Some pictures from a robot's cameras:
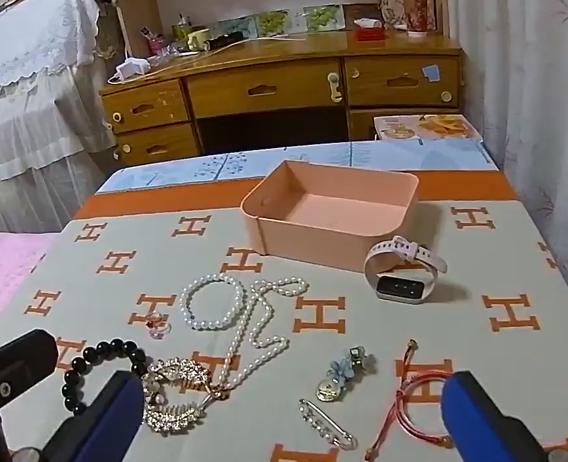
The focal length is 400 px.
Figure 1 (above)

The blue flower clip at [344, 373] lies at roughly 28 cm from the camera.
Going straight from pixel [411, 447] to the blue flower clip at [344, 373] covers 8 cm.
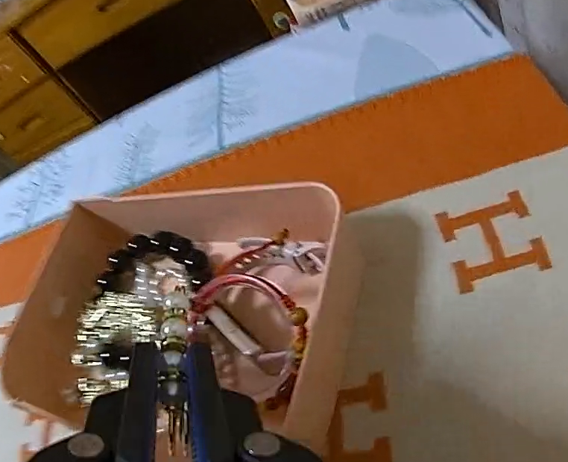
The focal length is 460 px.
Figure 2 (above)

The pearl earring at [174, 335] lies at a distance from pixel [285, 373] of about 7 cm.
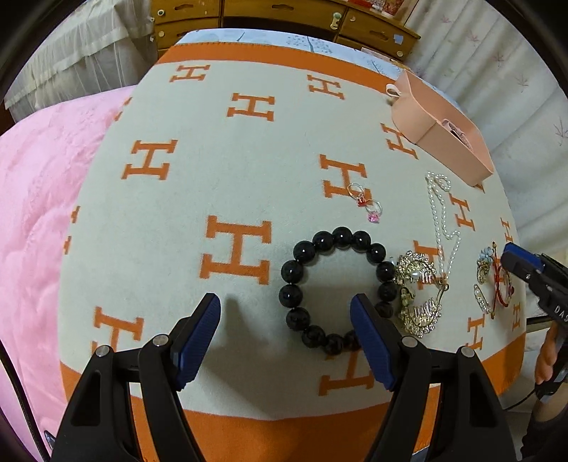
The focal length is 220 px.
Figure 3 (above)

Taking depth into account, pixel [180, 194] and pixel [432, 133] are 28 cm apart.
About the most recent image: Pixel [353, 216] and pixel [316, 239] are 4 cm apart.
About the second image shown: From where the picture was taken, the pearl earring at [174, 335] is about 13 cm away.
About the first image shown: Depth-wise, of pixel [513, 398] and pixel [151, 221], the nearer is pixel [513, 398].
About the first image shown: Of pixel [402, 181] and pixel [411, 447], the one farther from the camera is pixel [402, 181].
